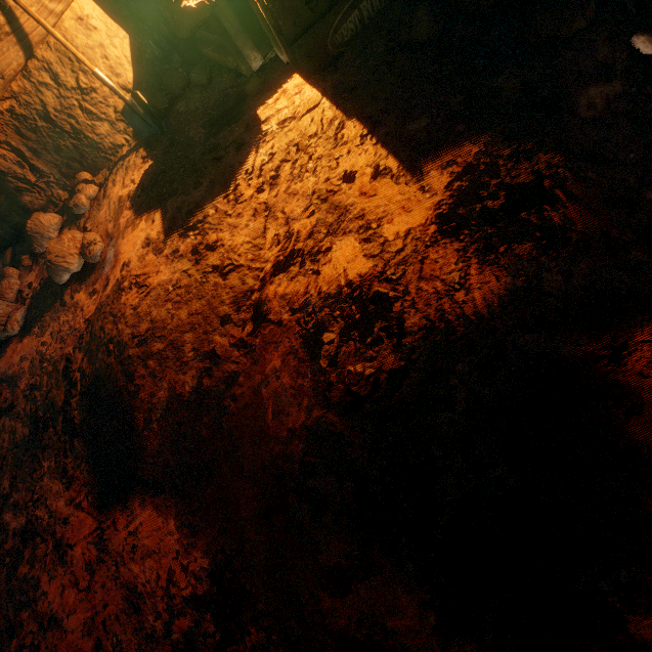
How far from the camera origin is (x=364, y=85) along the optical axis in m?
1.70

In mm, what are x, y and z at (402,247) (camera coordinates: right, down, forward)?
(316, -323, 1348)

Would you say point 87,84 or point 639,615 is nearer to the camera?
point 639,615

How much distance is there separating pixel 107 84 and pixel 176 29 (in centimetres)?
85

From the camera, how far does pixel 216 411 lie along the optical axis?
159cm

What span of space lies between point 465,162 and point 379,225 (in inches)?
16.4

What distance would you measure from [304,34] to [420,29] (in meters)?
0.66

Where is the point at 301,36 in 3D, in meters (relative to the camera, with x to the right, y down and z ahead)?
(-0.14, -1.64, 1.86)

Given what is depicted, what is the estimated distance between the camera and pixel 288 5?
1.73m

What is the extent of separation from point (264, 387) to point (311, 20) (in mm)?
2015

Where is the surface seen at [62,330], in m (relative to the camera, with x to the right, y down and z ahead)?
(-2.21, 0.04, 2.76)

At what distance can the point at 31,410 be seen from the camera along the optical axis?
2.60m

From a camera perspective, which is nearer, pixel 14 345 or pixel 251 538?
pixel 251 538

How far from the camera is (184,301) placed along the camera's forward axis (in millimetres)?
1869

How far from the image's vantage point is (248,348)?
1614 mm

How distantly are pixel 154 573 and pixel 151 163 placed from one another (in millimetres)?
2774

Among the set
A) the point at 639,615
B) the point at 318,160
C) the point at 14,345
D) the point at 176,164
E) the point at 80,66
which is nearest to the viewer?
the point at 639,615

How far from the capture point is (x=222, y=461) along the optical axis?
1.52 meters

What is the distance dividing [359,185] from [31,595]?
3012 millimetres

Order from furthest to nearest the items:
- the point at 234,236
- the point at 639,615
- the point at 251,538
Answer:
the point at 234,236
the point at 251,538
the point at 639,615

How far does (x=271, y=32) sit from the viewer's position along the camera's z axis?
2128 millimetres

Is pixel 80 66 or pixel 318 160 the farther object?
pixel 80 66

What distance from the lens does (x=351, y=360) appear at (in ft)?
4.24
